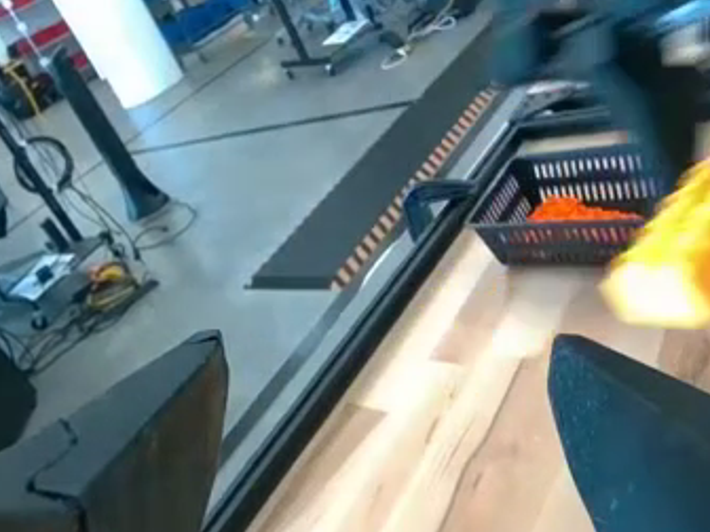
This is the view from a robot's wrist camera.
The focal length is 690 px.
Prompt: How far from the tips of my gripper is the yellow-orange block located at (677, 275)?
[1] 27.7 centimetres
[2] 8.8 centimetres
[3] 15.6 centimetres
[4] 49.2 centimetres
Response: 3

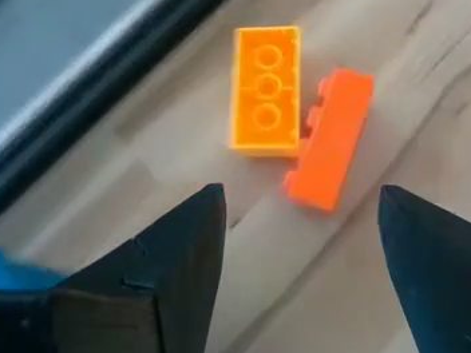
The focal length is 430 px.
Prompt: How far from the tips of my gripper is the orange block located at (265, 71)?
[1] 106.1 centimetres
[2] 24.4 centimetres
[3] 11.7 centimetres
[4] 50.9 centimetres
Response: 3

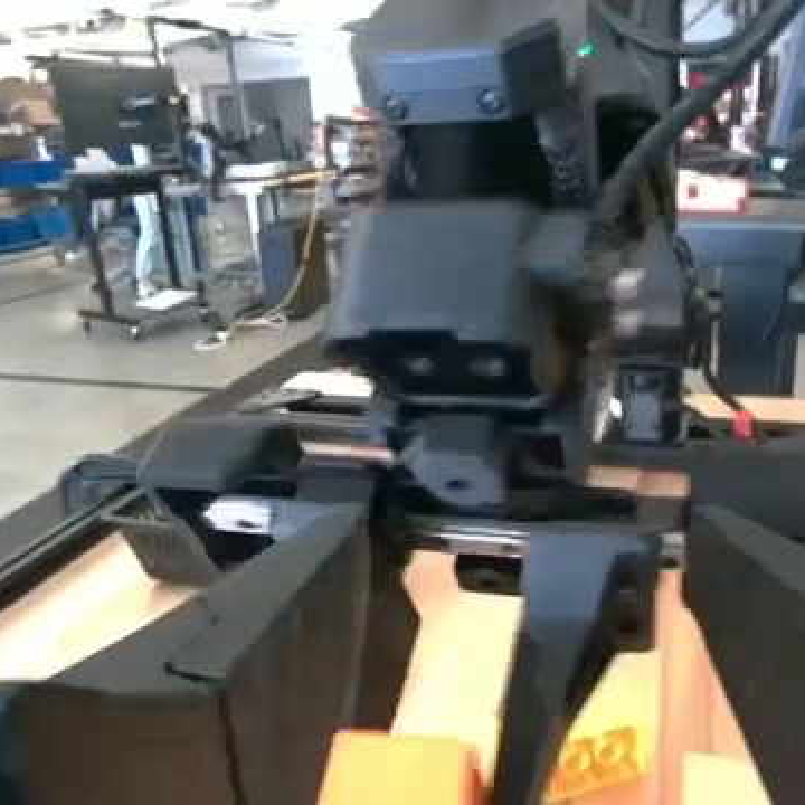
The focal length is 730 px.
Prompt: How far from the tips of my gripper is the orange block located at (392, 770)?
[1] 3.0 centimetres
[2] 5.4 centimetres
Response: 2

